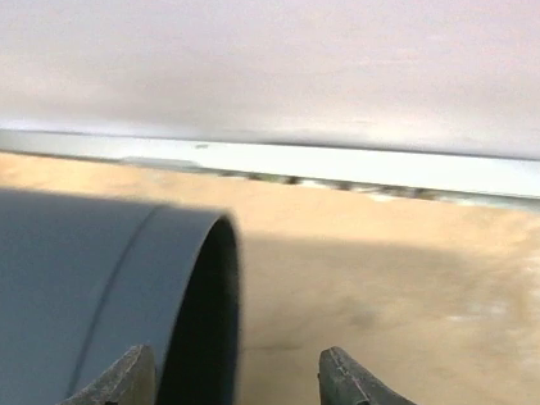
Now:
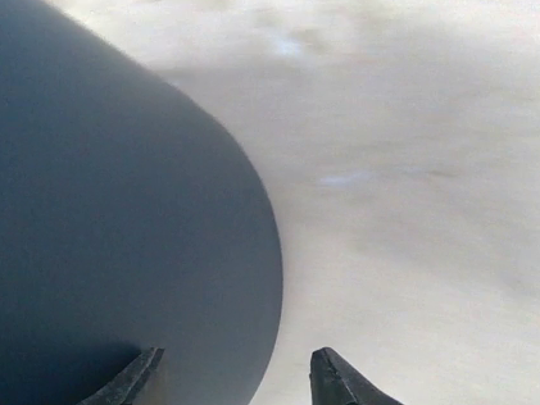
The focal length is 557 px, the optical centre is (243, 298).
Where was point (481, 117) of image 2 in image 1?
[299, 306]
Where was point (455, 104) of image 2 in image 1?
[283, 300]
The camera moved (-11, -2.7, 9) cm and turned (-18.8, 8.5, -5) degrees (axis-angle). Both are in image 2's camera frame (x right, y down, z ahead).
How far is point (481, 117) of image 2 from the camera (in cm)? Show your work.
Same point in image 1: (299, 306)
Lens distortion: small
Corrected for the turn = (299, 306) rotated by (18.8, -8.5, 5) degrees = (224, 119)
Shift in x = 224 - 481 = -257 px
Pixels from centre = 224 - 243 = -19 px
Depth = (focal length · move right - pixels from centre · move ahead) / shift = (557 · (-11) - (-19) · 9) / (-257) = (-6127 - (-171)) / (-257) = -5956 / (-257) = 23.2 cm
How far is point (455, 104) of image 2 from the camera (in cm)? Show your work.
Same point in image 1: (283, 300)
Lens distortion: small
Corrected for the turn = (283, 300) rotated by (18.8, -8.5, 5) degrees = (207, 110)
Shift in x = 207 - 455 = -248 px
Pixels from centre = 207 - 243 = -36 px
Depth = (focal length · move right - pixels from centre · move ahead) / shift = (557 · (-11) - (-36) · 9) / (-248) = (-6127 - (-324)) / (-248) = -5803 / (-248) = 23.4 cm
